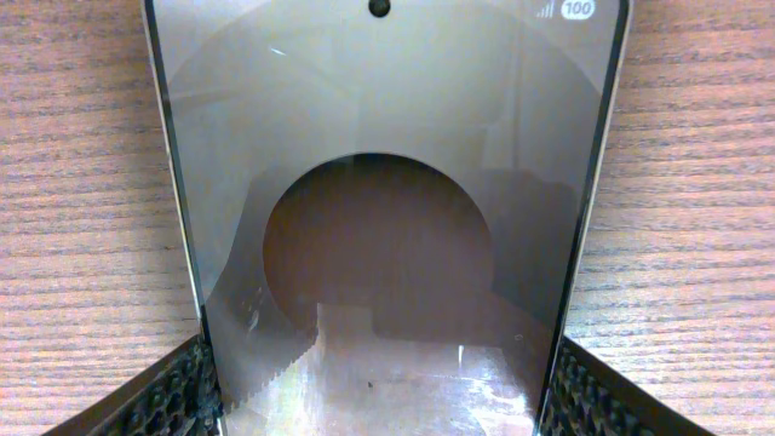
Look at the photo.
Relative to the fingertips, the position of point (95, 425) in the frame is lower.
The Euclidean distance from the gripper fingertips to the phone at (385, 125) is 58 millimetres.
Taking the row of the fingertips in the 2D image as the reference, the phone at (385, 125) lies above it.
